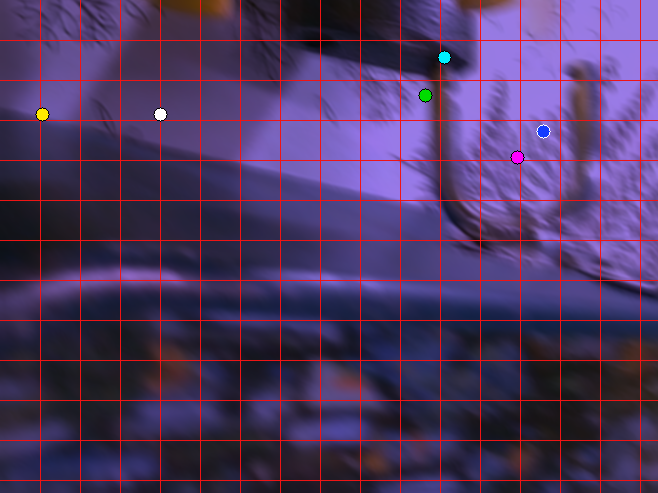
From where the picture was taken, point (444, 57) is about 11.0 cm away.
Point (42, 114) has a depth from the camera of 9.8 cm.
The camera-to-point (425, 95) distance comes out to 14.0 cm.
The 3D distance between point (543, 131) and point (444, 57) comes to 6.7 cm.
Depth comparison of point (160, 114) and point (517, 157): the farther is point (517, 157).
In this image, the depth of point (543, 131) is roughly 16.7 cm.
